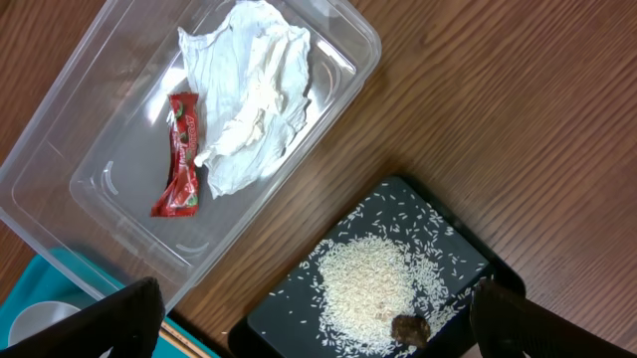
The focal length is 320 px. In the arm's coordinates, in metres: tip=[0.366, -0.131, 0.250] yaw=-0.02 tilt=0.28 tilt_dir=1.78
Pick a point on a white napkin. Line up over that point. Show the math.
White napkin: pixel (244, 60)
Spot straight below the gripper: (332, 173)
Error right in the picture ≈ -0.089 m
Error up in the picture ≈ 0.116 m
Picture right, in the arm's axes = (cos(yaw), sin(yaw)) = (cos(-0.02), sin(-0.02)) = (1.000, -0.020)
Picture up, in the arm's axes = (-sin(yaw), cos(yaw)) = (0.020, 1.000)
Move = error right × picture right + error up × picture up = -0.089 × (1.000, -0.020) + 0.116 × (0.020, 1.000) = (-0.087, 0.118) m
New position = tip + move = (0.366, -0.131) + (-0.087, 0.118) = (0.279, -0.013) m
Length of the move = √((-0.087)² + 0.118²) = 0.147 m
Already lined up (within 0.02 m)? 0.147 ≥ 0.02, so no
